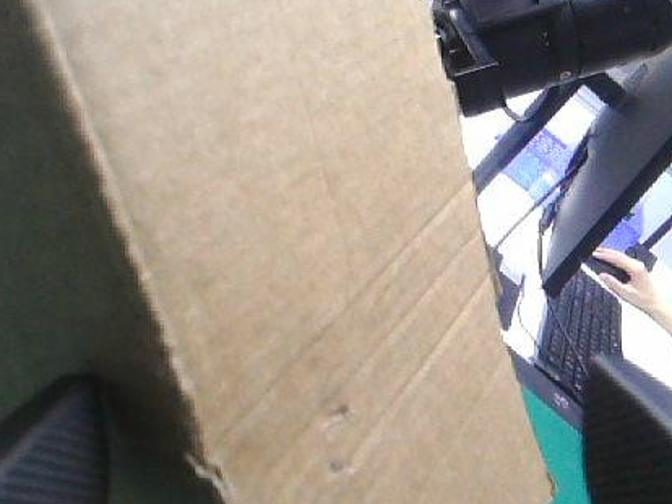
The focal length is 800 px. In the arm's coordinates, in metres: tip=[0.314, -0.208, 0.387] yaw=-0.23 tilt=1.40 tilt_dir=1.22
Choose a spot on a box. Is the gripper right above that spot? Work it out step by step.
Box: pixel (140, 147)
Where the gripper would land: (291, 482)
Gap right in the image ≈ -0.045 m
Gap up in the image ≈ 0.011 m
Image right, in the arm's axes = (cos(yaw), sin(yaw)) = (cos(-0.23), sin(-0.23)) = (0.974, -0.228)
Image up, in the arm's axes = (-sin(yaw), cos(yaw)) = (0.228, 0.974)
Move = gap right × image right + gap up × image up = -0.045 × (0.974, -0.228) + 0.011 × (0.228, 0.974) = (-0.041, 0.021) m
Target = tip + move = (0.314, -0.208) + (-0.041, 0.021) = (0.273, -0.187) m
Length of the move = √((-0.041)² + 0.021²) = 0.046 m
Lined up (within 0.02 m)? 0.046 ≥ 0.02, so no
